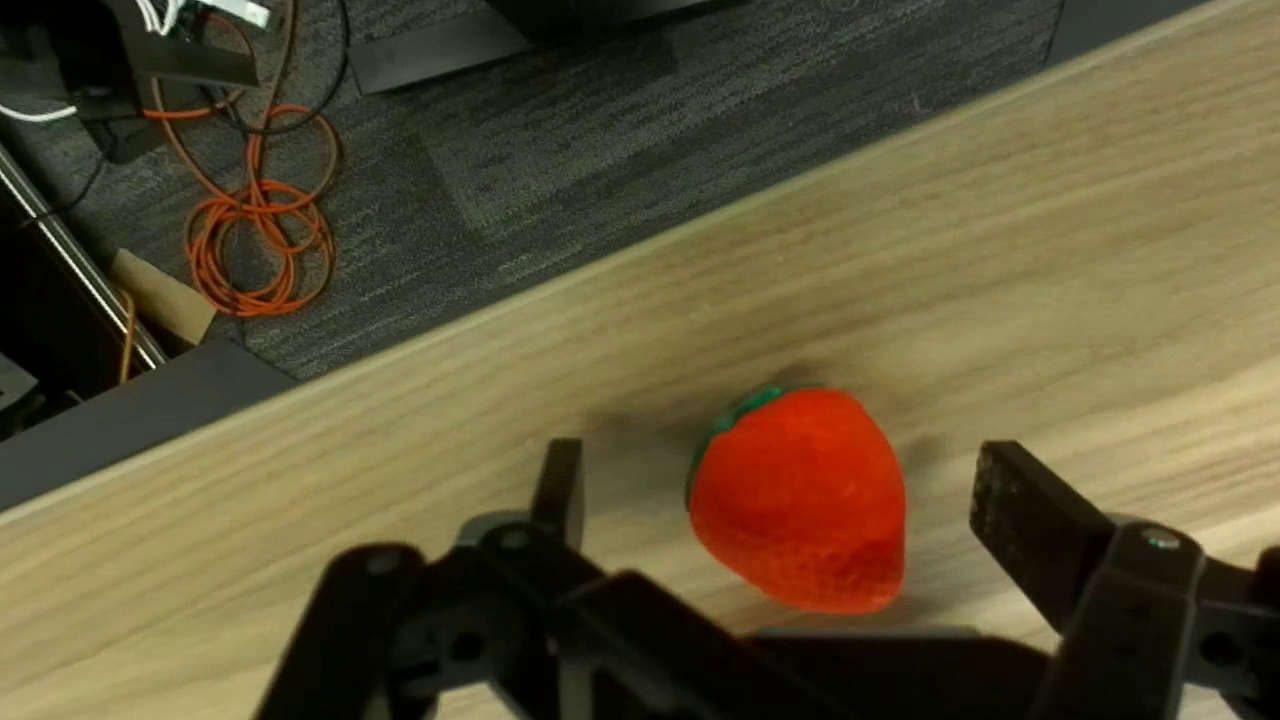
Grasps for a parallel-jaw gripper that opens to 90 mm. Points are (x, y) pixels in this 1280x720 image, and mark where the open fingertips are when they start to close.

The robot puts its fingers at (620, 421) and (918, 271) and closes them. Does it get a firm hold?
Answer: No

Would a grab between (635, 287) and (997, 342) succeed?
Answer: No

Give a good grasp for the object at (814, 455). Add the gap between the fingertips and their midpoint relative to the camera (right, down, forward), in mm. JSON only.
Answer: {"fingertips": [[644, 523], [923, 409]], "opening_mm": 68, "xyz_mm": [31, 23, 166]}

